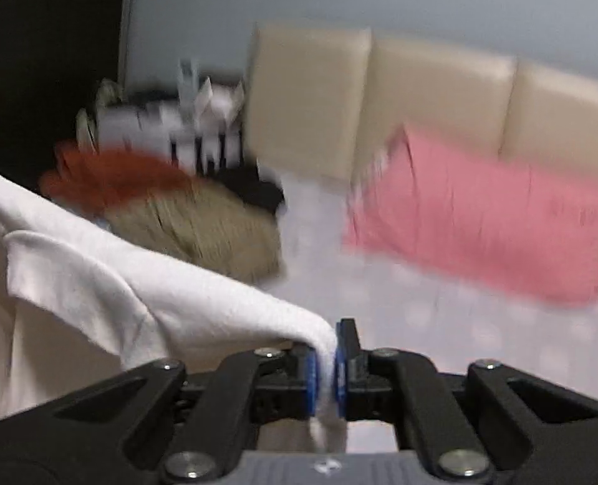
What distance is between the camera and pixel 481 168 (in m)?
1.172

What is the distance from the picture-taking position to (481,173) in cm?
115.9

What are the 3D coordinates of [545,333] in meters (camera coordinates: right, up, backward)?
(0.517, -0.199, -0.872)

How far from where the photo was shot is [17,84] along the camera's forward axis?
5.348 ft

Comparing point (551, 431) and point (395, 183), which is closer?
point (551, 431)

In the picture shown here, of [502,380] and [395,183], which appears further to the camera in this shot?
[395,183]

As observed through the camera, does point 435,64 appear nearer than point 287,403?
No

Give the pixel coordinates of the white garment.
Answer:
(98, 291)

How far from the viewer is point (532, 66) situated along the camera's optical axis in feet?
3.728

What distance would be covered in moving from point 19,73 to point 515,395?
2.105 m

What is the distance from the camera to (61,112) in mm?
1853

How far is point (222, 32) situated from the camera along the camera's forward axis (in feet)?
5.650

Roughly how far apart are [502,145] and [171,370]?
132.4 centimetres

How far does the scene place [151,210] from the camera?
0.869 m

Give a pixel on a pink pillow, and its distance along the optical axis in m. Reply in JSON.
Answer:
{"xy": [485, 216], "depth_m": 1.093}

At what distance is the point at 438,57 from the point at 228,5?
0.905 metres

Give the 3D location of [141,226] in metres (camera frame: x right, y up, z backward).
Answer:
(-0.291, 0.027, -0.828)

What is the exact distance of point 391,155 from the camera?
133.1cm

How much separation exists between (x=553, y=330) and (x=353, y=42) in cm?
103.3
